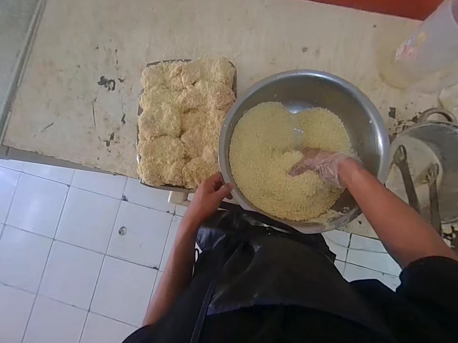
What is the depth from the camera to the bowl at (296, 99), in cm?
54.0
